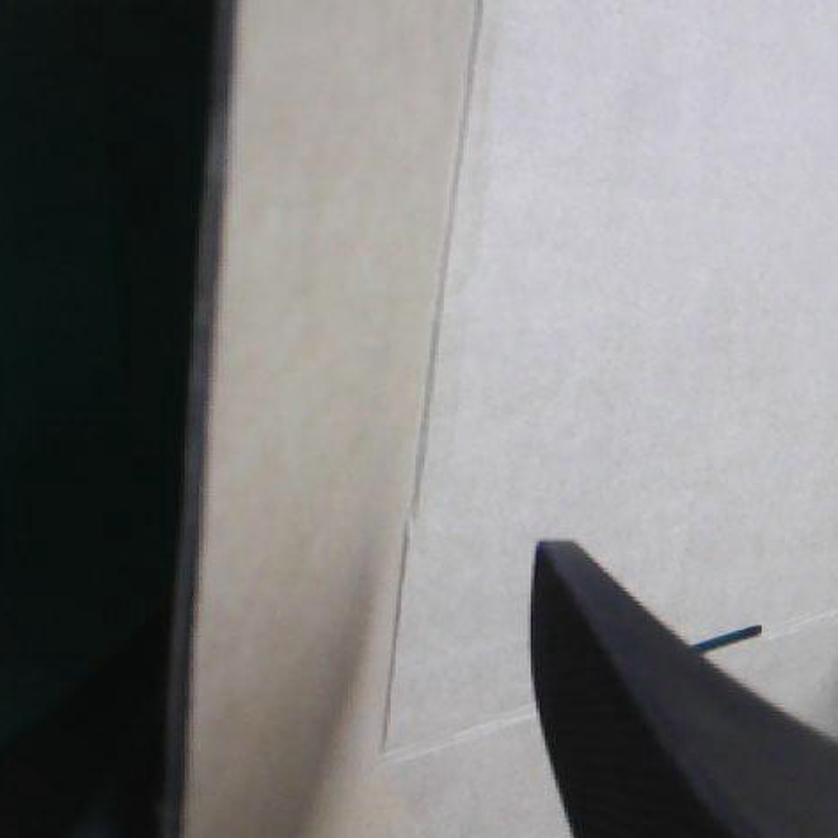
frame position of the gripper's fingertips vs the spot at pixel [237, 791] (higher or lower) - Higher
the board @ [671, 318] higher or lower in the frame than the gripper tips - Higher
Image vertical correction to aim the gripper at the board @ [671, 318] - Up
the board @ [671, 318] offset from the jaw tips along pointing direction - 0.090 metres
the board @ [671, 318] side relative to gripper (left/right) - Right
